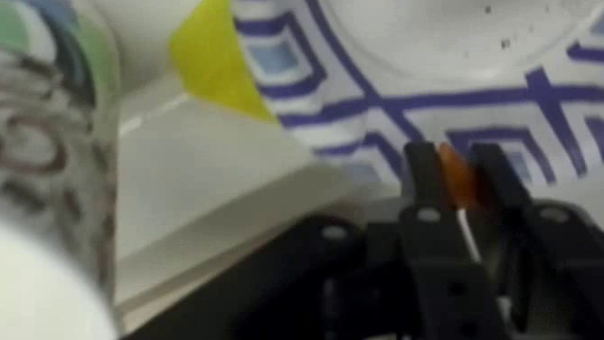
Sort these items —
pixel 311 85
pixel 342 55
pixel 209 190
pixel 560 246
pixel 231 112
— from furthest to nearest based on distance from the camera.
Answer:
pixel 209 190 → pixel 231 112 → pixel 342 55 → pixel 311 85 → pixel 560 246

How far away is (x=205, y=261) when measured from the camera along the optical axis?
27.9 centimetres

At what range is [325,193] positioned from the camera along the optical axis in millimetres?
262

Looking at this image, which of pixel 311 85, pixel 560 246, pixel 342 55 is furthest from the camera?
pixel 342 55

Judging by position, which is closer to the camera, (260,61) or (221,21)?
(260,61)

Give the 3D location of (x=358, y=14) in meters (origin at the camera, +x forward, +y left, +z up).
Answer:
(0.208, -0.018, 0.050)

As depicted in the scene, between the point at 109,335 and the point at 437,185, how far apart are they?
0.071 meters

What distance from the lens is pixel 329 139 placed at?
0.627ft

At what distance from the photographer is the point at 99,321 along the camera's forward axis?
0.122 metres

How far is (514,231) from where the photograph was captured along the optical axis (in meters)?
0.132

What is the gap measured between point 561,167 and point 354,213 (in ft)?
0.290

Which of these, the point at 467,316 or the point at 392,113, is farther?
the point at 392,113

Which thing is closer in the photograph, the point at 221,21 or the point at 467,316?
the point at 467,316

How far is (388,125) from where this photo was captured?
0.207 meters

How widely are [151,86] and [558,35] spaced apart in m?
0.137

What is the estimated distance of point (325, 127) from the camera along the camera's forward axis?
18.9 centimetres

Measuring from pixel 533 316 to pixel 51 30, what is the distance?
133mm

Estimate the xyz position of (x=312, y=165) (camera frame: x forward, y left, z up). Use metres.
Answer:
(0.253, -0.004, 0.002)

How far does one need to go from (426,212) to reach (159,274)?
0.178 m

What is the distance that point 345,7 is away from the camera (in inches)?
8.14

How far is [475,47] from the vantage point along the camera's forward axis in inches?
8.57

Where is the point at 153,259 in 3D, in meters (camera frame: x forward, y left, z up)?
(0.276, 0.060, -0.036)

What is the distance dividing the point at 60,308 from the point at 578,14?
0.174m
